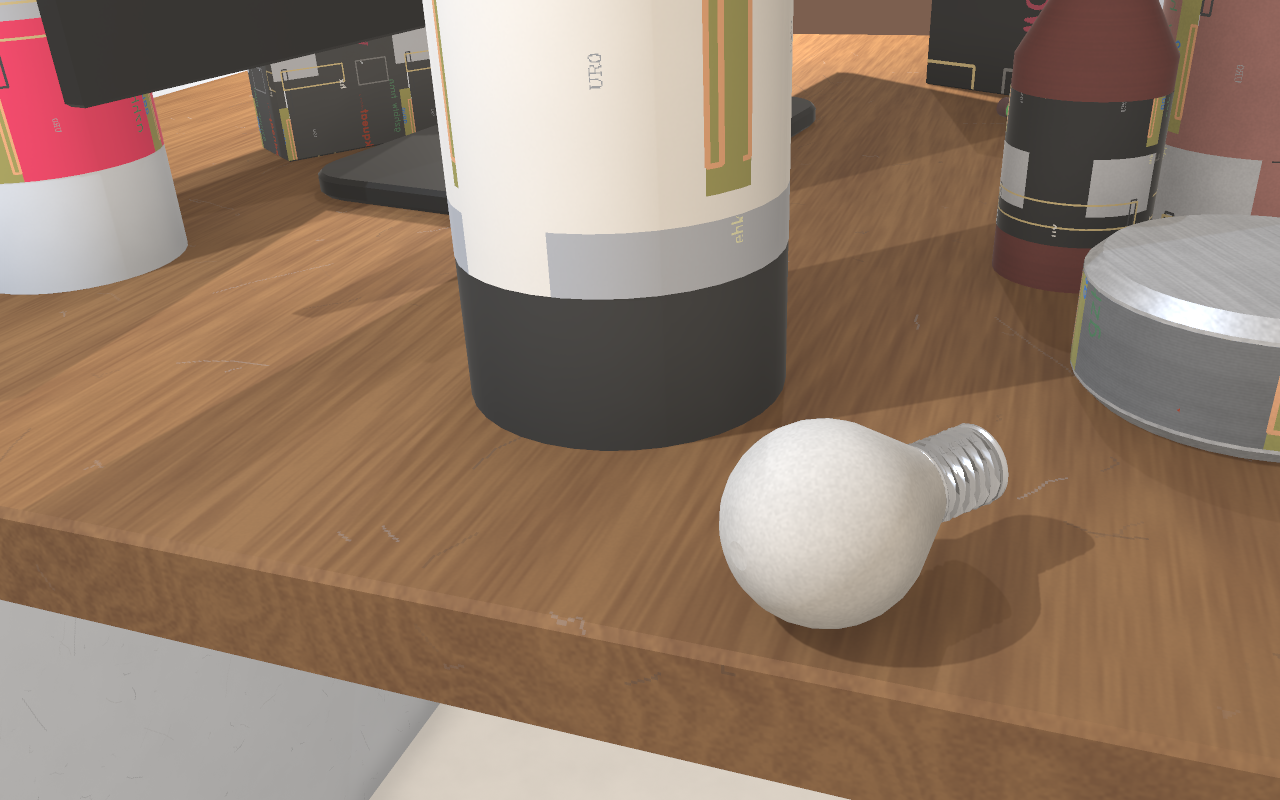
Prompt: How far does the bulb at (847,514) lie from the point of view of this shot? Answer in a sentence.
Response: I'd estimate 0.184 m.

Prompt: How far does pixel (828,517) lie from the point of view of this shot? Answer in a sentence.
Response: I'd estimate 0.184 m.

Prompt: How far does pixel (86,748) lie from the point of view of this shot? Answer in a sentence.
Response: I'd estimate 0.726 m.

